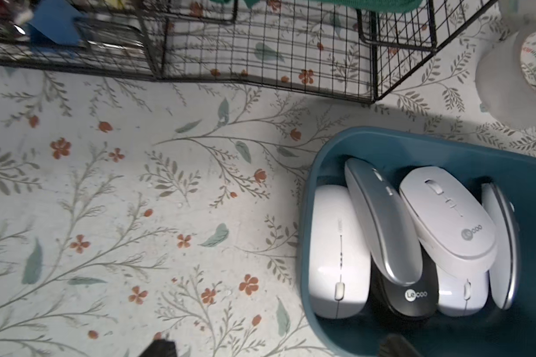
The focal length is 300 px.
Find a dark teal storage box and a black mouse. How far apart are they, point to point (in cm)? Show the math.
Dark teal storage box: at (527, 337), depth: about 26.2 cm
Black mouse: at (401, 304), depth: about 25.2 cm
Difference in the image plane: about 12.0 cm
Depth difference = 26.2 - 25.2 = 1.0 cm
Total distance = sqrt(difference in the image plane^2 + depth difference^2) = sqrt(12.0^2 + 1.0^2) = 12.0 cm
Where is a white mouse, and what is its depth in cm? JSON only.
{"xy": [340, 255], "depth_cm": 24.7}
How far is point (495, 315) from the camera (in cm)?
29.3
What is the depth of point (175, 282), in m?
0.253
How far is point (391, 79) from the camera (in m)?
0.321
